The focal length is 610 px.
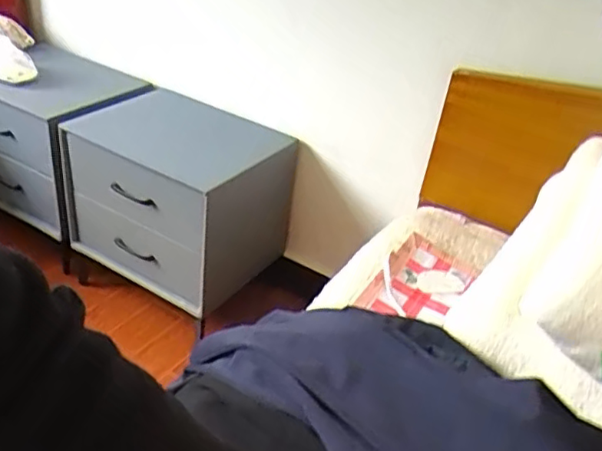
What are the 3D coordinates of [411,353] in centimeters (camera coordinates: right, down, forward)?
(13.4, 15.5, 73.2)

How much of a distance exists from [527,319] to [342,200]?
2.442 ft

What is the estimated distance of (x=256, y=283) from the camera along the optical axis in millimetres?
1718

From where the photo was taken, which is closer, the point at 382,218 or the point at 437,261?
the point at 437,261

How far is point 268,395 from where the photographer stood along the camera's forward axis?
2.197 ft

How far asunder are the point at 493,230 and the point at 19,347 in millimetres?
1052

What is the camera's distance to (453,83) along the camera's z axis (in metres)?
1.17

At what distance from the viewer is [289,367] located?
707mm

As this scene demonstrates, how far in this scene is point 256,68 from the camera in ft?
4.80

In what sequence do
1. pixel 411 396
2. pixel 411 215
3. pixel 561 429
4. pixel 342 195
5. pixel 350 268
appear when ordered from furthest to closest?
1. pixel 342 195
2. pixel 411 215
3. pixel 350 268
4. pixel 411 396
5. pixel 561 429

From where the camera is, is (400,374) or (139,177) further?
(139,177)

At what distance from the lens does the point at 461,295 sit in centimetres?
95.8

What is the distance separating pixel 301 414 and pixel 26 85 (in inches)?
49.36

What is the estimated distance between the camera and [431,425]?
0.62 metres

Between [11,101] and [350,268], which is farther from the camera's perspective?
[11,101]

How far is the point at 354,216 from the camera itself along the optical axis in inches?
56.78

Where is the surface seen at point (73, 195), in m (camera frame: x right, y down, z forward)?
(-0.555, -0.072, 1.480)

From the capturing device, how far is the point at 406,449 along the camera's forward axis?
60.2cm

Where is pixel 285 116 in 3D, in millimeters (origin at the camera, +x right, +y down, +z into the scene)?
(-38, -264, 1476)

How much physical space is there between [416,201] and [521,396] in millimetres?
728

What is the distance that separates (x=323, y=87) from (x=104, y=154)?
515 mm

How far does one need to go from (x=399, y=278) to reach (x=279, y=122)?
63.1cm

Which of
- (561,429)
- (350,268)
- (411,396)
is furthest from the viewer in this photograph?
(350,268)
